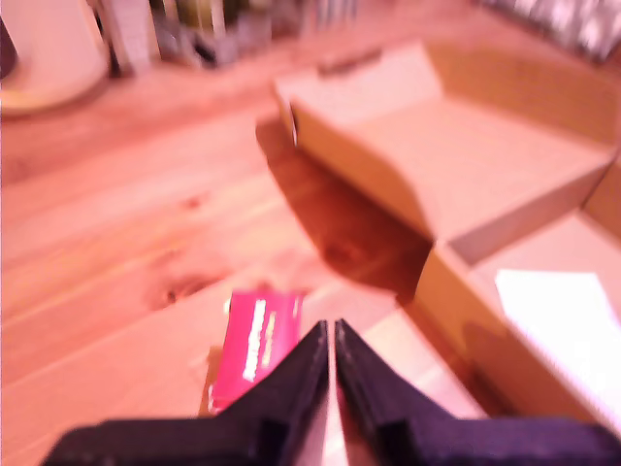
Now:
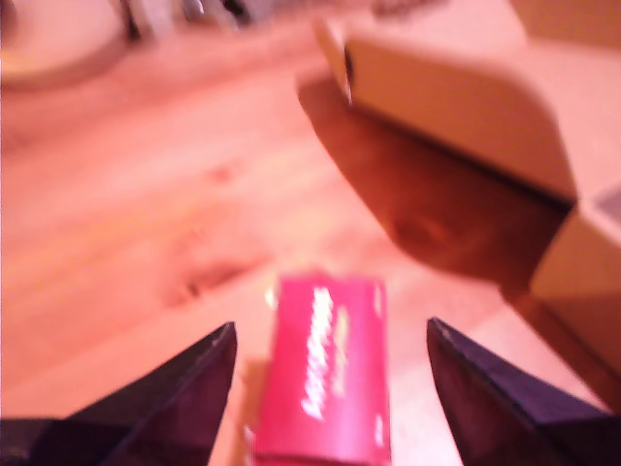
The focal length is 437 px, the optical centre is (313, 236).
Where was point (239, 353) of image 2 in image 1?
[205, 344]
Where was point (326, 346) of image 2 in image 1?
[260, 338]
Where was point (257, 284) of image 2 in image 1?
[221, 293]
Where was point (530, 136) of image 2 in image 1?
[408, 195]
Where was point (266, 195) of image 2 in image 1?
[228, 222]
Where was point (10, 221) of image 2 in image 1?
[23, 241]
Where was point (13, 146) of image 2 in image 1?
[18, 175]
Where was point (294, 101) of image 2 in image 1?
[253, 141]
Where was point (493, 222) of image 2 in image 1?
[397, 246]
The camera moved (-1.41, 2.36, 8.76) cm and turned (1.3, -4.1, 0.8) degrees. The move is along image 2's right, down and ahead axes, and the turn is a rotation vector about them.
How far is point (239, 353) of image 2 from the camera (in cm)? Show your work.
In image 1: (205, 344)
Lens distortion: small
Corrected for the turn = (205, 344) rotated by (-1.3, 4.1, -0.8) degrees = (239, 354)
Parallax in y = 354 − 353 = 1 px, too small to triangulate
Depth ≈ 21.4 cm
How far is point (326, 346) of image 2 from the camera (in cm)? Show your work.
In image 1: (260, 338)
Lens distortion: small
Corrected for the turn = (260, 338) rotated by (-1.3, 4.1, -0.8) degrees = (293, 348)
Parallax in x = 293 − 326 = -33 px
Pixels from centre = 293 − 313 = -20 px
Depth = (focal length × move right − pixels from centre × move ahead) / parallax = (437 × (-1.41) − (-20) × 8.76) / (-33) = (-616.17 − (-175.2)) / (-33) = -440.97 / (-33) = 13.4 cm
